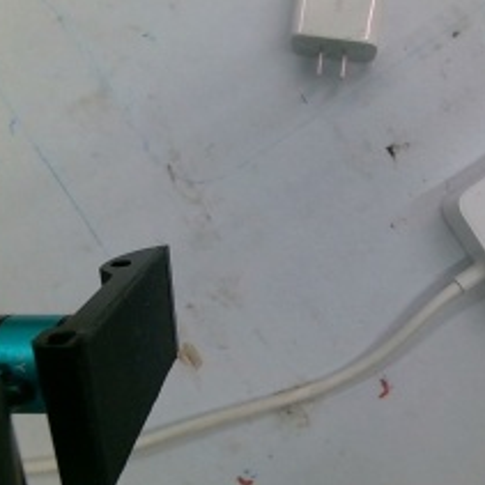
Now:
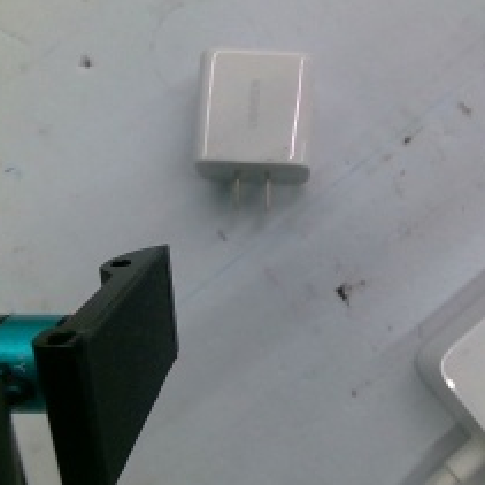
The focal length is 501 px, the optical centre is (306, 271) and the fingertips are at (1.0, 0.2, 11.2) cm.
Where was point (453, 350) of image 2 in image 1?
[470, 191]
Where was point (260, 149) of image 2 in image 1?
[342, 30]
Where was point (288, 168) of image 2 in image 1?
[362, 47]
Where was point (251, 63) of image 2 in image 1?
out of view
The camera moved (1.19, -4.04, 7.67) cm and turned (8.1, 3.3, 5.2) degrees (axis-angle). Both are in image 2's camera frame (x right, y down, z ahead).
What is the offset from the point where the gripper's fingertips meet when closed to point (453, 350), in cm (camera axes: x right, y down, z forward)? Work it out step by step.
Match in image 1: (470, 191)
Lens distortion: small
With the camera's turn undone = (470, 191) rotated by (-8.1, -3.3, -5.2) degrees = (432, 250)
Disparity in y = 250 - 350 = -100 px
Pixels from centre = 250 - 271 = -21 px
Depth = (focal length · move down - pixels from centre · move ahead) / disparity = (501 · (-4.04) - (-21) · 7.67) / (-100) = (-2024.04 - (-161.07)) / (-100) = -1862.97 / (-100) = 18.6 cm
Right of the camera = (x - centre x) · depth / focal length = (453 - 306) · 18.6 / 501 = 5.5 cm
Down from the camera = (y - centre y) · depth / focal length = (350 - 271) · 18.6 / 501 = 2.9 cm
From the fingertips = (right, down, depth) - fingertips = (5.5, 2.9, 18.6) - (1.0, 0.2, 11.2) = (4.5, 2.7, 7.4) cm
Between the fingers? no
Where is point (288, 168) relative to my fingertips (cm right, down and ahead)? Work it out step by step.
Match in image 1: (362, 47)
Lens distortion: small
With the camera's turn undone = (362, 47) rotated by (-8.1, -3.3, -5.2) degrees = (315, 125)
Disparity in y = 125 - 168 = -43 px
Pixels from centre = 125 - 271 = -146 px
Depth = (focal length · move down - pixels from centre · move ahead) / disparity = (501 · (-4.04) - (-146) · 7.67) / (-43) = (-2024.04 - (-1119.82)) / (-43) = -904.22 / (-43) = 21.0 cm
Right of the camera = (x - centre x) · depth / focal length = (288 - 306) · 21.0 / 501 = -0.8 cm
Down from the camera = (y - centre y) · depth / focal length = (168 - 271) · 21.0 / 501 = -4.3 cm
From the fingertips = (right, down, depth) - fingertips = (-0.8, -4.3, 21.0) - (1.0, 0.2, 11.2) = (-1.8, -4.5, 9.8) cm
Between the fingers? no
